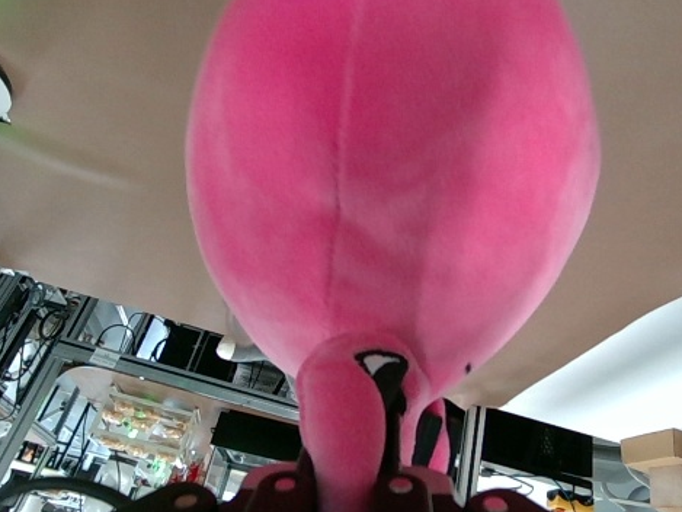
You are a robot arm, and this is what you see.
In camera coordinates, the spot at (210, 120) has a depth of 6 inches.
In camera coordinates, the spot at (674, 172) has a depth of 23 inches.
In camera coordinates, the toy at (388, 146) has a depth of 6 inches.
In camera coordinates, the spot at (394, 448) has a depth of 5 inches.
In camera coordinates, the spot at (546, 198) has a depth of 6 inches.
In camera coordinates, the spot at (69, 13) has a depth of 25 inches.
